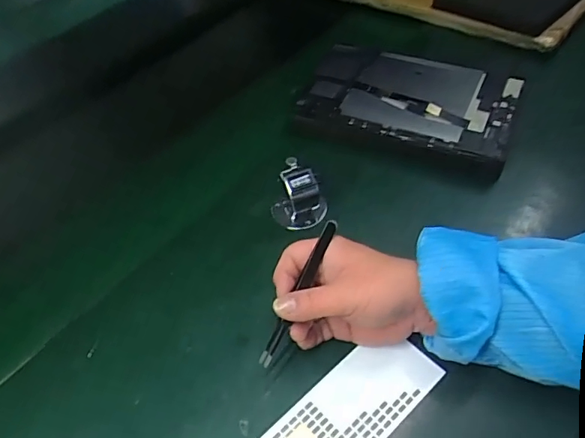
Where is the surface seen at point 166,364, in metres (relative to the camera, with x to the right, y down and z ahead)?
(-0.105, 0.121, 0.406)

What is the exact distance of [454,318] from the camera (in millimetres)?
340

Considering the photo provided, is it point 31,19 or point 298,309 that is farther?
point 31,19

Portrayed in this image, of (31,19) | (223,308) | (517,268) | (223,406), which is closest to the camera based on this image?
(517,268)

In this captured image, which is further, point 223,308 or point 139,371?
point 223,308

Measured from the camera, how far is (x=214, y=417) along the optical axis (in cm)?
37.6

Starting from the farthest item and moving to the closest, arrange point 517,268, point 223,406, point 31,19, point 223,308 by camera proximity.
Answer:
1. point 31,19
2. point 223,308
3. point 223,406
4. point 517,268

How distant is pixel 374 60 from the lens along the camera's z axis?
601mm

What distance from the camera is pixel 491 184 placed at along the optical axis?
517 millimetres

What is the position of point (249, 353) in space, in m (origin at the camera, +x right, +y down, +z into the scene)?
(-0.035, 0.111, 0.404)

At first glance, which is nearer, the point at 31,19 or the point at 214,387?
the point at 214,387

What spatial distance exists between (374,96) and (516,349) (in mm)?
325

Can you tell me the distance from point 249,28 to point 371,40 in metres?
0.27

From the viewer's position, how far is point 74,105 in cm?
68.2

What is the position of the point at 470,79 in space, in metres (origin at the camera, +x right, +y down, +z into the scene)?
(0.209, -0.164, 0.574)

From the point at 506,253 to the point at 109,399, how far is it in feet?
1.05

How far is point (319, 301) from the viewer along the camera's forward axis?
0.36 m

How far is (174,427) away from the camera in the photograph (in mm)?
372

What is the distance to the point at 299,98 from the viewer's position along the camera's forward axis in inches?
22.90

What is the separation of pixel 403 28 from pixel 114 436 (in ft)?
1.96

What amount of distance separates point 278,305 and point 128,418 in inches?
5.79

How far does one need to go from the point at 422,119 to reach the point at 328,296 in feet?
0.85

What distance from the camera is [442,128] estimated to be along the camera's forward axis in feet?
1.68
